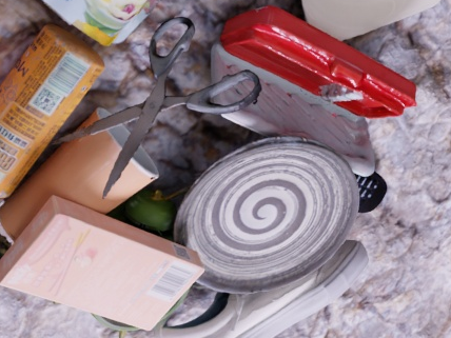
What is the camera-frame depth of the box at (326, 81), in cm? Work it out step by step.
Opposite edges: (226, 22), (401, 114)
Real size across the line of sight ~ 18.1 cm
Size in the image = sqrt((401 - 226)**2 + (114 - 22)**2) = 198 px
Focal length ~ 970 px
Distance = focal length * real size / size in the image = 970 * 18.1 / 198 = 88.7 cm
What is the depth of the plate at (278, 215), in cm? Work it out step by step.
Opposite edges: (176, 216), (356, 216)
Real size across the line of sight ~ 16.6 cm
Size in the image = 356 - 176 = 180 px
Distance = focal length * real size / size in the image = 970 * 16.6 / 180 = 89.5 cm
